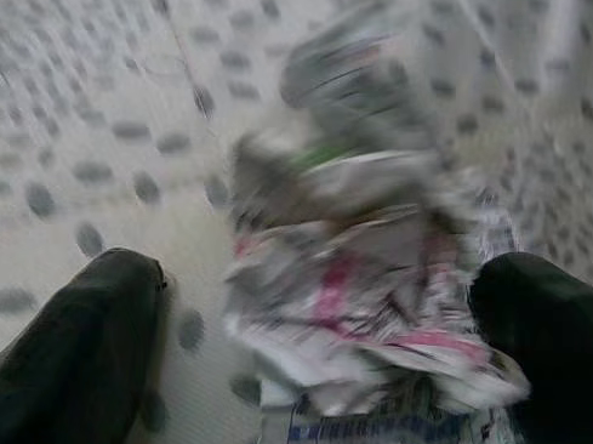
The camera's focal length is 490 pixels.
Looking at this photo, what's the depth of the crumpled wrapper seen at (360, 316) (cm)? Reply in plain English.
Seen from the camera, the crumpled wrapper seen at (360, 316) lies at a depth of 8.3 cm.

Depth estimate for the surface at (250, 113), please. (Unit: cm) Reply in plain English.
Relative to the camera, the surface at (250, 113) sits at a depth of 12.4 cm.

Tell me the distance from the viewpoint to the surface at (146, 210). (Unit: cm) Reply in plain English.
The picture puts the surface at (146, 210) at a depth of 10.8 cm.

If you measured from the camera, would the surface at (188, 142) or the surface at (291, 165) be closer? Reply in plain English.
Of the surface at (188, 142) and the surface at (291, 165), the camera is closer to the surface at (291, 165).

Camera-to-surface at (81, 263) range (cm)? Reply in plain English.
The depth of the surface at (81, 263) is 10.0 cm.

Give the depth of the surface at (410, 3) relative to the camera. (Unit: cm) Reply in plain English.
The picture puts the surface at (410, 3) at a depth of 15.2 cm.

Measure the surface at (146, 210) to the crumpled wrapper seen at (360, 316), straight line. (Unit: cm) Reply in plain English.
A straight line from the surface at (146, 210) to the crumpled wrapper seen at (360, 316) would be 5.4 cm long.

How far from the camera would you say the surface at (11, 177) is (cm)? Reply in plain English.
Seen from the camera, the surface at (11, 177) lies at a depth of 10.5 cm.

